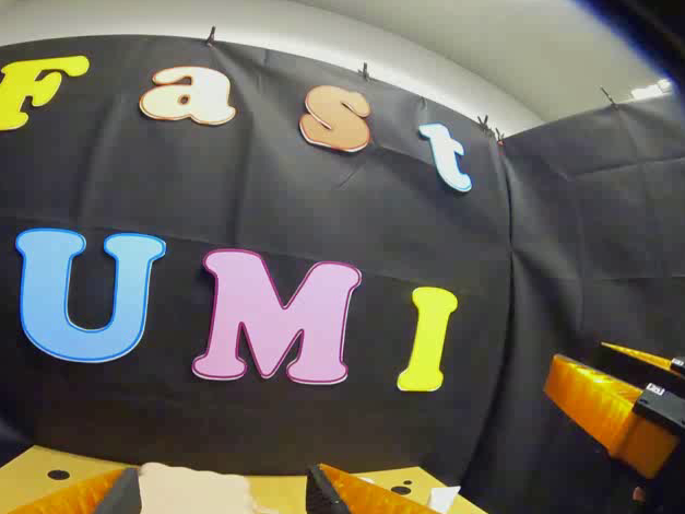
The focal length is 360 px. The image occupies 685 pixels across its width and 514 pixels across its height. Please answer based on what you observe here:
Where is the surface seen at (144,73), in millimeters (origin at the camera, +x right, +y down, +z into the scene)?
(-495, -639, 773)

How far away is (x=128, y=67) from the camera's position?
2.447 ft

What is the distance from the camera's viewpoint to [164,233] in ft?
2.277

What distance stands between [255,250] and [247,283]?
9.1 centimetres

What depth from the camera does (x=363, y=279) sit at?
2.952ft

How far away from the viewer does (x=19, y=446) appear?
48.1cm

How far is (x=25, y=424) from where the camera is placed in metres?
0.505

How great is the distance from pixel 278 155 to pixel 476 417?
1.073m

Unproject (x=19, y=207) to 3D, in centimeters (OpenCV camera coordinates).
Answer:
(-69.9, -17.1, 53.3)

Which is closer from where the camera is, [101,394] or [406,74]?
[101,394]

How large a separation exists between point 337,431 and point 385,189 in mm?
764

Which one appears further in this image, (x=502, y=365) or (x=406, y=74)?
(x=406, y=74)

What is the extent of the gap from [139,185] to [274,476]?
90.3 centimetres

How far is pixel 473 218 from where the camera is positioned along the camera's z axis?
3.744 feet

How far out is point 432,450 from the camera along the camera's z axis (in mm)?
916

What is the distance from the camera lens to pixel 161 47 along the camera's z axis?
833mm

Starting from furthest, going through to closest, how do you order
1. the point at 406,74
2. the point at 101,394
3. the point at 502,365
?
the point at 406,74
the point at 502,365
the point at 101,394

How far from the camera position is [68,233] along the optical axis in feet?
1.905

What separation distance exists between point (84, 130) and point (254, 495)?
110.0 cm

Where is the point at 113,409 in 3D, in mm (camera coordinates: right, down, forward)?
(-503, 391, 592)

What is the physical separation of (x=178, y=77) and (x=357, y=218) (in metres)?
0.693

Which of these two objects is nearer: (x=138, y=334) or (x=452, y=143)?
(x=138, y=334)

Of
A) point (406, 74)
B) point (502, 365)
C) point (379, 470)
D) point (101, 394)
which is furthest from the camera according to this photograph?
point (406, 74)
